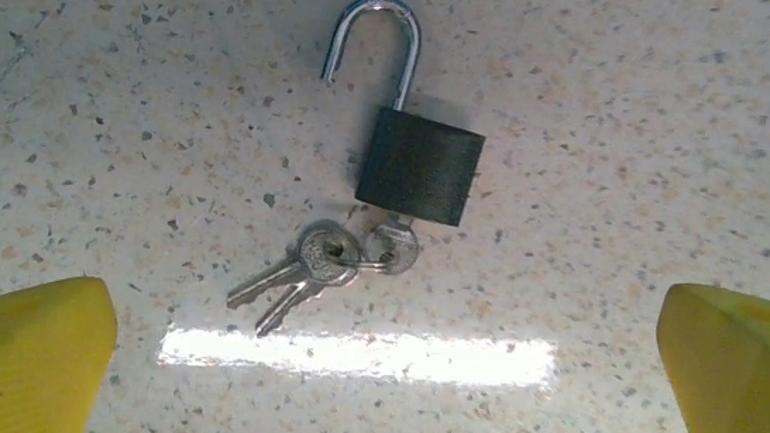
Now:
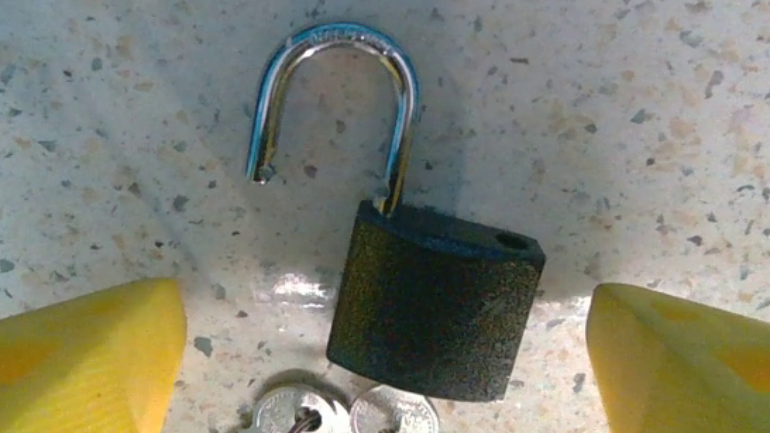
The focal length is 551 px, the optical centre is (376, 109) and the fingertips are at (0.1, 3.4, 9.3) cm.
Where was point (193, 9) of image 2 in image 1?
out of view
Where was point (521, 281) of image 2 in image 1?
[472, 148]
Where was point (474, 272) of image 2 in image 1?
[449, 141]
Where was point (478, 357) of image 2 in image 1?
[447, 194]
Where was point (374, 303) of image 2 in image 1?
[389, 159]
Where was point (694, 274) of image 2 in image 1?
[563, 167]
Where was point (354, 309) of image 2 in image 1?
[376, 164]
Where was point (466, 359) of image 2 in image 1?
[440, 194]
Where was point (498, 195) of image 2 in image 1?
[457, 110]
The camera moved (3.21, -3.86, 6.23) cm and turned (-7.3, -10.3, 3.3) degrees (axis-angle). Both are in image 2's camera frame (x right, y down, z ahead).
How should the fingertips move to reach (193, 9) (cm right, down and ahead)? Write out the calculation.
Same point in image 1: out of view, so can't triangulate
Depth ~ 9.1 cm
Right of the camera = (x - centre x) * depth / focal length = (193 - 376) * 9.1 / 551 = -3.0 cm
Down from the camera = (y - centre y) * depth / focal length = (9 - 109) * 9.1 / 551 = -1.7 cm
From the fingertips = (right, down, depth) - fingertips = (-3.0, -1.7, 9.1) - (0.1, 3.4, 9.3) = (-3.1, -5.1, -0.2) cm
Between the fingers? no
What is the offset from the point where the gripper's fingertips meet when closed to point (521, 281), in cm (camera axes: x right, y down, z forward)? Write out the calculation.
Same point in image 1: (472, 148)
Lens distortion: small
Corrected for the turn = (472, 148) rotated by (7.3, 10.3, -3.3) degrees = (579, 69)
Shift in y = 69 - 281 = -212 px
Pixels from centre = 69 - 109 = -40 px
Depth = (focal length * move down - pixels from centre * move ahead) / shift = (551 * (-3.86) - (-40) * 6.23) / (-212) = (-2126.86 - (-249.2)) / (-212) = -1877.66 / (-212) = 8.9 cm
Right of the camera = (x - centre x) * depth / focal length = (521 - 376) * 8.9 / 551 = 2.3 cm
Down from the camera = (y - centre y) * depth / focal length = (281 - 109) * 8.9 / 551 = 2.8 cm
From the fingertips = (right, down, depth) - fingertips = (2.3, 2.8, 8.9) - (0.1, 3.4, 9.3) = (2.2, -0.6, -0.4) cm
Between the fingers? maybe
